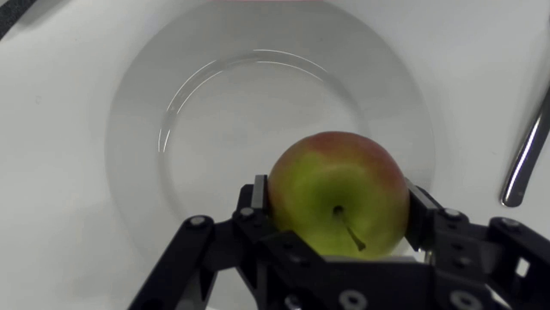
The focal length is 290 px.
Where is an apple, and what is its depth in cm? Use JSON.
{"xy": [339, 193], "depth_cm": 13.1}
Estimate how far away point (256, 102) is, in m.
0.24
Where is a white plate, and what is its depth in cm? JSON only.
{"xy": [249, 125], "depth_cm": 24.1}
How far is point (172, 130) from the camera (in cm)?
24.9
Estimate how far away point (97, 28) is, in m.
0.26
